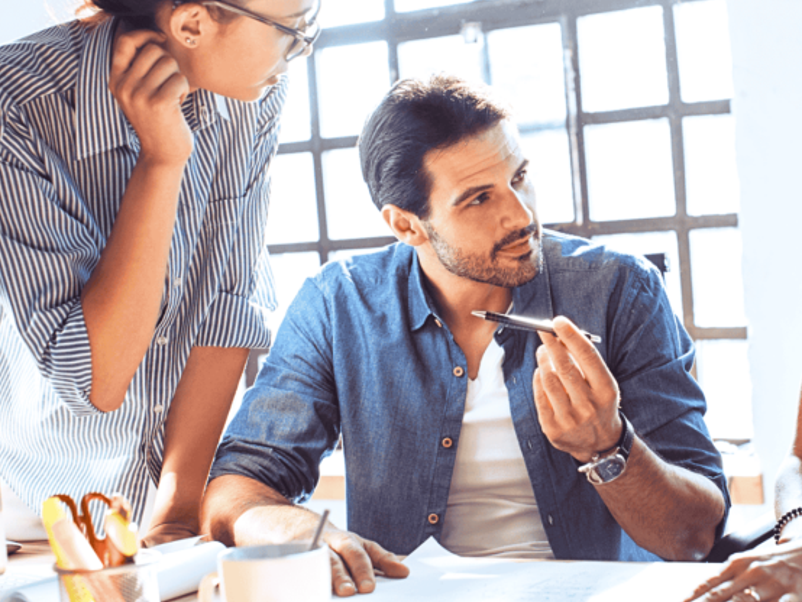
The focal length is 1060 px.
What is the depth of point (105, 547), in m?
0.89
